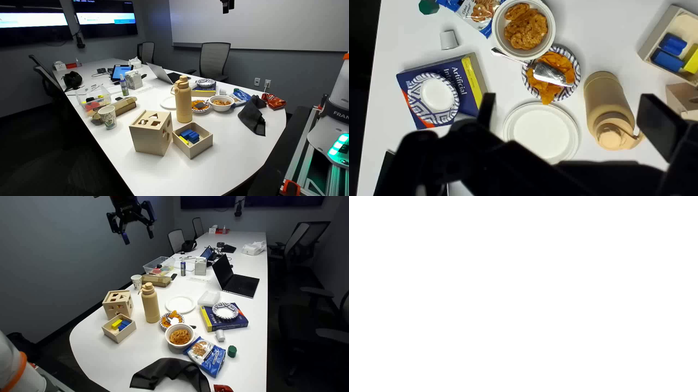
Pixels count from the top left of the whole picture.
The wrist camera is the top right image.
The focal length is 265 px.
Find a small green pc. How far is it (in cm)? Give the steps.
Location: (429, 6)
Edge pixels: (418, 8), (438, 4)
Size in the image = √((438 - 418)² + (8 - 4)²) = 20 px
Physical size ≈ 5.1 cm
Depth = focal length · physical size / size in the image = 265 · 5.1 / 20 = 67.6 cm
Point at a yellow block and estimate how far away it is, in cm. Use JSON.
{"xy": [696, 58], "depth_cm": 60.6}
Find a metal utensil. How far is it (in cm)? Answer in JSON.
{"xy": [549, 75], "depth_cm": 68.5}
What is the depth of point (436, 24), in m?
0.74
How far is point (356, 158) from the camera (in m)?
1.41
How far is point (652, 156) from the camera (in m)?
0.74
